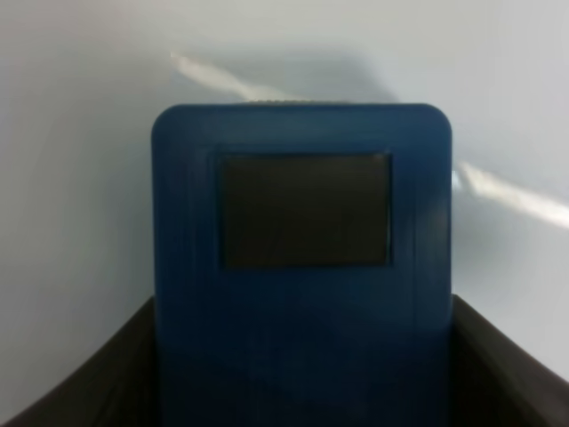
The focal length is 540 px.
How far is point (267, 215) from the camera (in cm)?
9.4
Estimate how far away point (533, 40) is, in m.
0.15
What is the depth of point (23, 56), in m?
0.15
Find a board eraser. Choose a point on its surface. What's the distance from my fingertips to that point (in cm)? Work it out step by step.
Where the fingertips would meet: pixel (297, 349), depth ≈ 12.0 cm
Board eraser: pixel (302, 266), depth ≈ 9.5 cm
Ahead = object depth - fingertip depth = 9.5 - 12.0 = -2.5 cm
Right of the fingertips ≈ 0.0 cm
Down from the fingertips ≈ -2.1 cm
Distance = √(ahead² + right² + down²) = √((-2.5)² + 0.0² + (-2.1)²) = 3.3 cm
